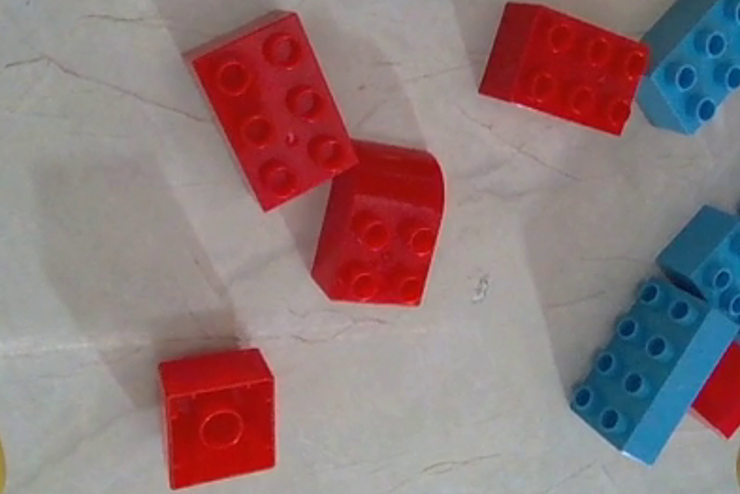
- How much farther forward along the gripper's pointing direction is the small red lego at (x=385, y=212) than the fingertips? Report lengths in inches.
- 4.9 in
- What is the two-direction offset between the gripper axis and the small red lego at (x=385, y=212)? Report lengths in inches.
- 0.2 in to the right, then 1.6 in down
